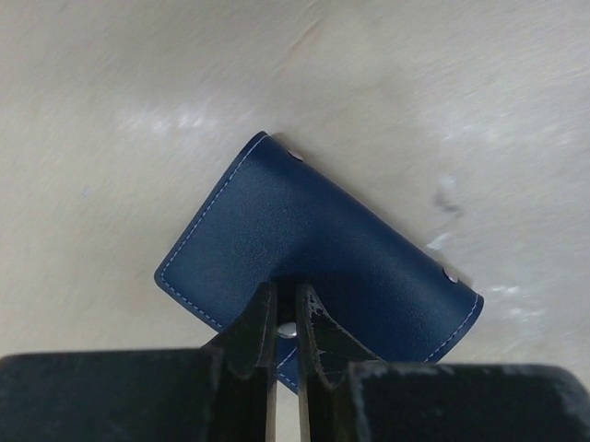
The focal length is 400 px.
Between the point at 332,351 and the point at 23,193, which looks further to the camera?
the point at 23,193

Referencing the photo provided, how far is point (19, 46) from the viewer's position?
0.562 feet

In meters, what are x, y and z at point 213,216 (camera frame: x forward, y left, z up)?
(0.156, 0.032, 0.002)

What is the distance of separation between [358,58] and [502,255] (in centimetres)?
9.3

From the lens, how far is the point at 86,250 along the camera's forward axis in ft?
0.61

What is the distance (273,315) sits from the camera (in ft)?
0.36

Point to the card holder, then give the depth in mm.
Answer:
[311,249], 151 mm

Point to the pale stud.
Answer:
[288, 328]

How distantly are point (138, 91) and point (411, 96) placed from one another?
110 millimetres

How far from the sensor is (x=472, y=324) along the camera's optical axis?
14.5 centimetres

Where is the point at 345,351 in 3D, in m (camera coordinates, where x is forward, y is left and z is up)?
(0.084, -0.011, -0.027)

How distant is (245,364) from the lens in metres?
0.07

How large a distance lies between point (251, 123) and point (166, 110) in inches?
1.45

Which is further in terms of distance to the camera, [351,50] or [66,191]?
[66,191]

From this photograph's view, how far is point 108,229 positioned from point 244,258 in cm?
7.2

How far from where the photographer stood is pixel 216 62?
15.8cm

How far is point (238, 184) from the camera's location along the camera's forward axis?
0.15 m

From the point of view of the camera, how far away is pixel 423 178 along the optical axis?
15.2 cm

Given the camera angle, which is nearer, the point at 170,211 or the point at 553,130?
the point at 553,130
